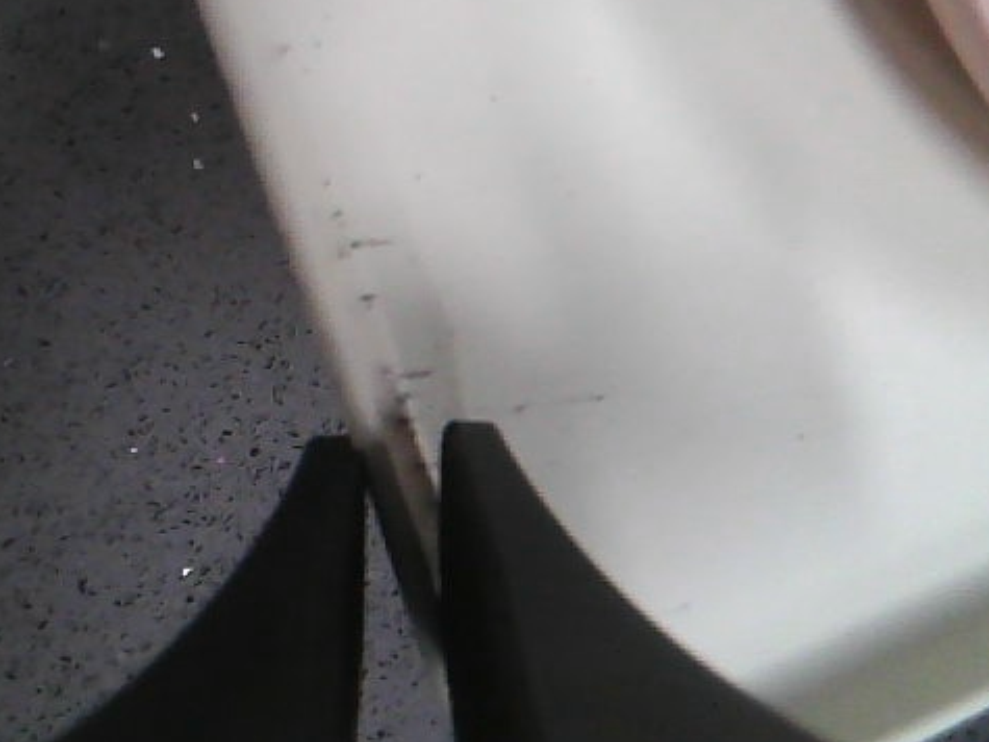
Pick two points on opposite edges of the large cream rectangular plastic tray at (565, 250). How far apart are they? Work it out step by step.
Physical span ≈ 9.3 cm
Edge pixels: (329, 337), (978, 99)
Span in the image = √((978 - 329)² + (337 - 99)²) = 691 px
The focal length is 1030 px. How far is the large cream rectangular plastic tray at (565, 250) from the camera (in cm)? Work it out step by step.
Depth = focal length × physical span / span in the image = 1030 × 9.3 / 691 = 13.9 cm
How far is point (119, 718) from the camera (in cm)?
6.5
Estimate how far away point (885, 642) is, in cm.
14.1
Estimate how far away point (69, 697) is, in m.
0.256
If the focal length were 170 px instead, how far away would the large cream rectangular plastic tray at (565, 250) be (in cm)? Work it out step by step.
Depth = focal length × physical span / span in the image = 170 × 9.3 / 691 = 2.3 cm
